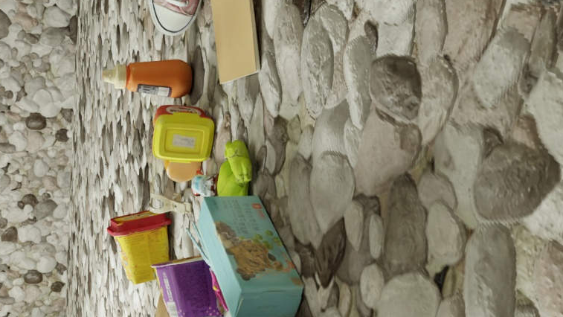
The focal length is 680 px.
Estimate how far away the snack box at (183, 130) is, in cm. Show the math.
Edge pixels: (152, 134), (214, 134)
Real size parallel to the image plane ≈ 9.6 cm
Size in pixels = 214 - 152 = 62 px
Distance from the camera = focal length × real size / size in pixels = 680 × 9.6 / 62 = 105.3 cm
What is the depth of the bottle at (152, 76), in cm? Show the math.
Edge pixels: (101, 78), (192, 78)
Real size parallel to the image plane ≈ 15.4 cm
Size in pixels = 192 - 101 = 91 px
Distance from the camera = focal length × real size / size in pixels = 680 × 15.4 / 91 = 115.1 cm
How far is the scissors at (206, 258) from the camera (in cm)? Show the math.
Edge pixels: (189, 221), (227, 315)
Real size parallel to the image plane ≈ 13.1 cm
Size in pixels = √((227 - 189)² + (315 - 221)²) = 101 px
Distance from the camera = focal length × real size / size in pixels = 680 × 13.1 / 101 = 88.2 cm
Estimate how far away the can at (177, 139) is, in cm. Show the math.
Edge pixels: (181, 105), (181, 182)
Real size parallel to the image plane ≈ 12.9 cm
Size in pixels = 182 - 105 = 77 px
Distance from the camera = focal length × real size / size in pixels = 680 × 12.9 / 77 = 113.9 cm
